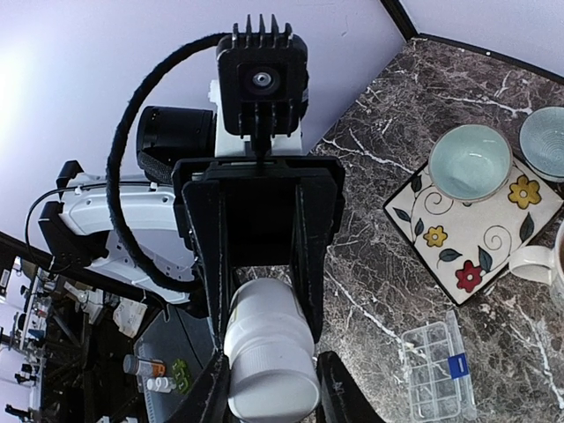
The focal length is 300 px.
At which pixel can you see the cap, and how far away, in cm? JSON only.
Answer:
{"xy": [272, 352], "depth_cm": 8.2}

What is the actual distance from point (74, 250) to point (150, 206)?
0.140 m

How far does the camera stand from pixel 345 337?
43.4cm

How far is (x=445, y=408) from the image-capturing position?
0.282 metres

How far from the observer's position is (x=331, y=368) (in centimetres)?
7.8

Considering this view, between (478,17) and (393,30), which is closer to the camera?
(478,17)

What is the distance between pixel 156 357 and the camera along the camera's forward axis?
0.759 m

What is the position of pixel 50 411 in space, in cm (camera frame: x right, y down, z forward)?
(-239.1, 213.1, 212.2)

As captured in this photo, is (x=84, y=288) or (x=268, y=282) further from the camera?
(x=84, y=288)

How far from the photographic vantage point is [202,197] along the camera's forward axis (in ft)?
0.482

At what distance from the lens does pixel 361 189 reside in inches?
21.01

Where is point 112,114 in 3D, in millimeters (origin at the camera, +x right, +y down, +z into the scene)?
(-322, -195, 523)

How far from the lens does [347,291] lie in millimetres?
468

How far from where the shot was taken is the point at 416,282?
0.393 meters

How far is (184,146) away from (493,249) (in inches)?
15.05

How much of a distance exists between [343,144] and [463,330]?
0.432 metres

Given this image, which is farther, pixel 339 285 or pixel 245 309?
pixel 339 285

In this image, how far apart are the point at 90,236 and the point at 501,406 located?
55.8cm
